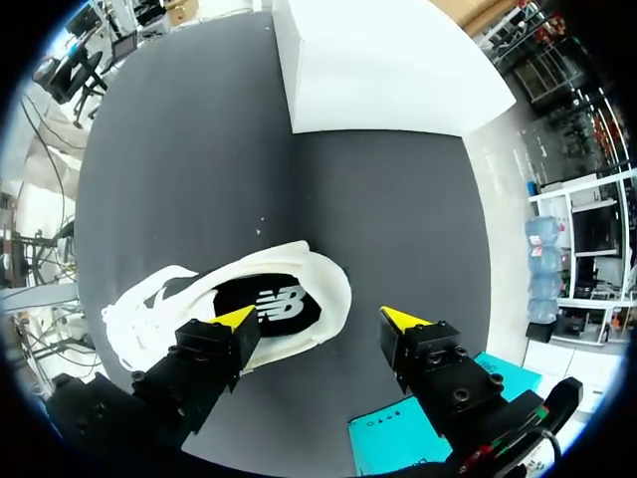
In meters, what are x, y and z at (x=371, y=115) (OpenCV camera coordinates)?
(0.062, -0.144, 0.219)

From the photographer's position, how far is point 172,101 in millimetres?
214

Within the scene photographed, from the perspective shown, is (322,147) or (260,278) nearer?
(260,278)

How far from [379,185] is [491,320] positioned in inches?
13.33

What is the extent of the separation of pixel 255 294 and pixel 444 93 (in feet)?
0.96

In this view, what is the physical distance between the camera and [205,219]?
214 mm

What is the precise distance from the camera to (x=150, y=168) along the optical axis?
204 mm

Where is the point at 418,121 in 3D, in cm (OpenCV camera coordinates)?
(13.8, -15.8, 24.1)

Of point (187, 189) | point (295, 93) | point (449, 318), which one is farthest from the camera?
point (449, 318)

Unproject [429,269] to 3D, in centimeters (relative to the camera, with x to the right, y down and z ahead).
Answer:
(14.8, 4.7, 25.7)

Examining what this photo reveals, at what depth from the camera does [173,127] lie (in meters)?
0.21

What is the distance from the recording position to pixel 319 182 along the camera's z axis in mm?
240

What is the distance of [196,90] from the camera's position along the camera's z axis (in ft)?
0.73

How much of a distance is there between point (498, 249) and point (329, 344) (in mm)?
325

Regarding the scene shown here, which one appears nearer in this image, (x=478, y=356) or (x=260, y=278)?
(x=260, y=278)

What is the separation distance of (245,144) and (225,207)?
0.08 m

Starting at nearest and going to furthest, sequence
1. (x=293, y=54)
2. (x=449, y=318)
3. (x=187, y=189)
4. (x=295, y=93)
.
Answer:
(x=293, y=54) < (x=295, y=93) < (x=187, y=189) < (x=449, y=318)

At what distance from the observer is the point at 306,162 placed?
0.24 metres

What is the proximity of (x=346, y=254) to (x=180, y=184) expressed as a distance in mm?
218

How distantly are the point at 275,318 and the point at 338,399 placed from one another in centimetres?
16.8

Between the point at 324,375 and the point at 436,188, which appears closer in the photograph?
the point at 324,375

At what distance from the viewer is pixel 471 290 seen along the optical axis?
270mm

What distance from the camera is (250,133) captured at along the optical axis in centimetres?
23.1
